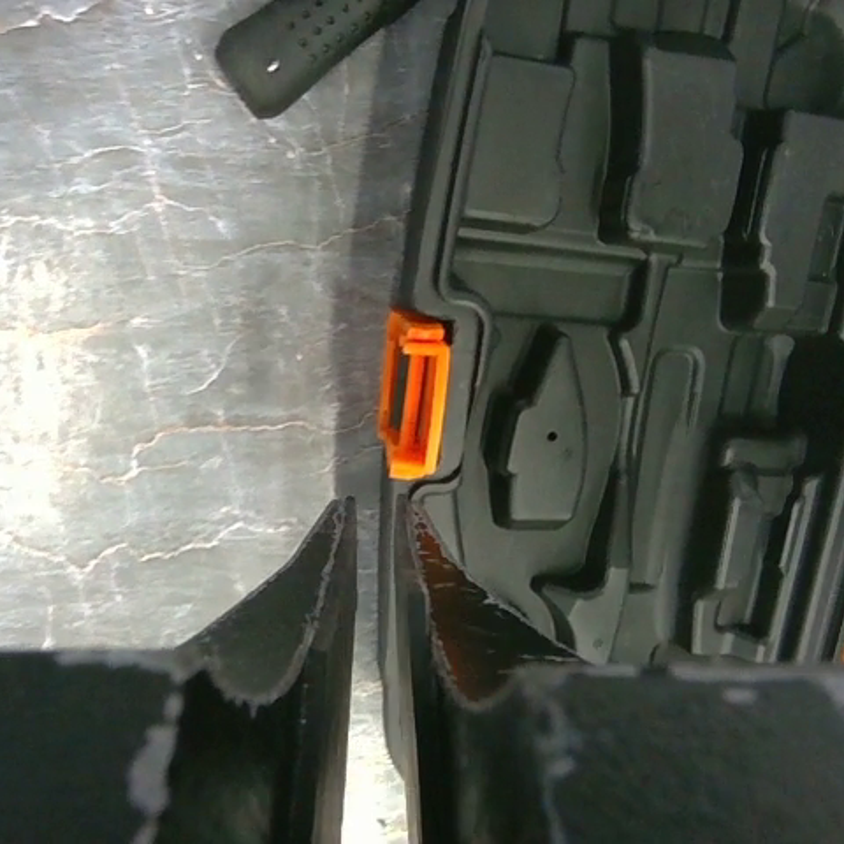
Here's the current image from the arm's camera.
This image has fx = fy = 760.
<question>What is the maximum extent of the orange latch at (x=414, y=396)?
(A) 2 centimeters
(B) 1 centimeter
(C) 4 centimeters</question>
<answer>(C)</answer>
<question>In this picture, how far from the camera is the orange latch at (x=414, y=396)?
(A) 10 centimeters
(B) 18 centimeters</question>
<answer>(B)</answer>
